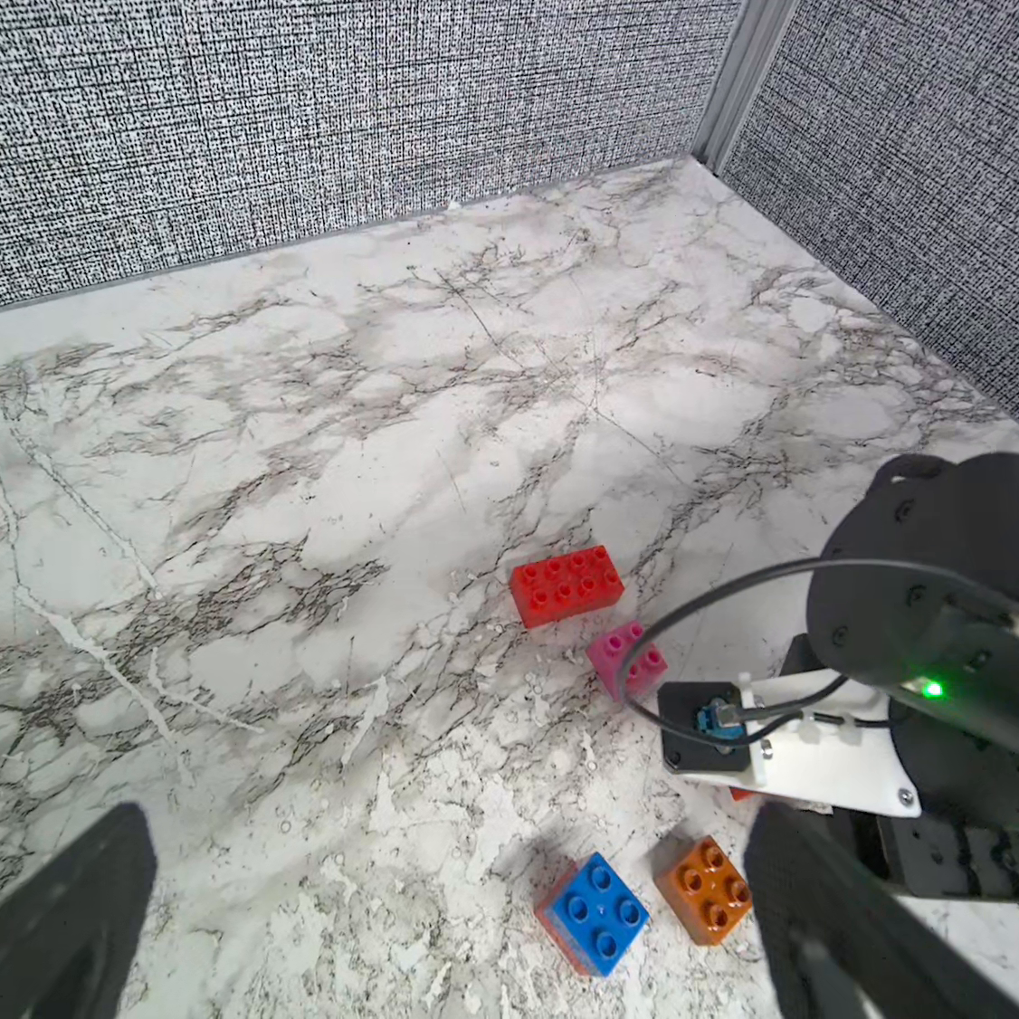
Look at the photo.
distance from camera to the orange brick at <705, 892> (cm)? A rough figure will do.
Around 28 cm.
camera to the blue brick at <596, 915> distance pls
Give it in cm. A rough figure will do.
It's about 26 cm away.
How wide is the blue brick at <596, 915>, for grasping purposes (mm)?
Around 35 mm across.
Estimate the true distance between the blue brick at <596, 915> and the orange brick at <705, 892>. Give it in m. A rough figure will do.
It's about 0.06 m.
